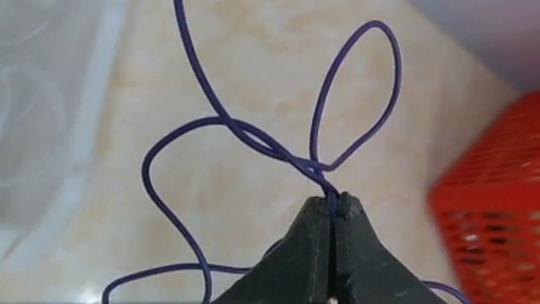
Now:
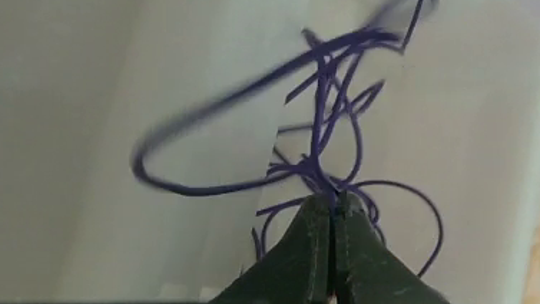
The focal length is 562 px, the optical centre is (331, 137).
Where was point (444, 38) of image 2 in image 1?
out of view
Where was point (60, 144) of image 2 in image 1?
out of view
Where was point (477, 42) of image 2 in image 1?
out of view
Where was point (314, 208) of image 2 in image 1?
on the gripper
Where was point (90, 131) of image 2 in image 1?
out of view
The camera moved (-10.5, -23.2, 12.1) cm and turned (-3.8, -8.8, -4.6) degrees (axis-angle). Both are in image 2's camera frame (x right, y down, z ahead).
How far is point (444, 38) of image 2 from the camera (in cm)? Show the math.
In image 1: out of view, so can't triangulate
Depth by eye ≈ 22.8 cm
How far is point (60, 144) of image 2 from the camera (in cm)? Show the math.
In image 1: out of view, so can't triangulate
Depth by eye ≈ 17.5 cm
